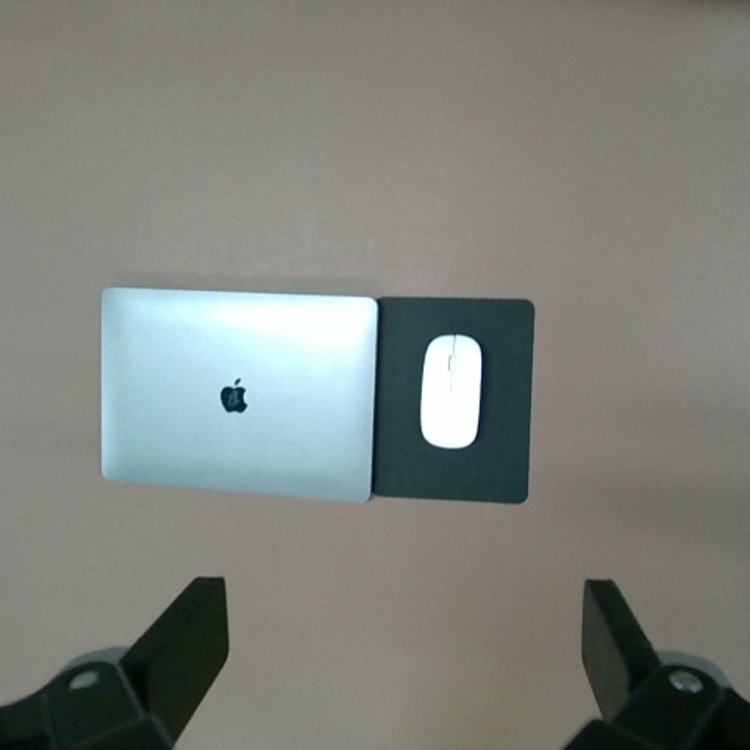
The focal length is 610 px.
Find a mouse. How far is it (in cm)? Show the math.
Location: (453, 360)
Edges: (448, 447), (454, 335)
Size in the image = √((454 − 448)² + (447 − 335)²) = 112 px
Physical size ≈ 11.4 cm
Depth = focal length × physical size ÷ size in the image = 610 × 11.4 ÷ 112 = 62.1 cm
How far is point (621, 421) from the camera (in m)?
0.605
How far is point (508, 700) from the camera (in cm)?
64.0
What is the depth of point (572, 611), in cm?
62.5
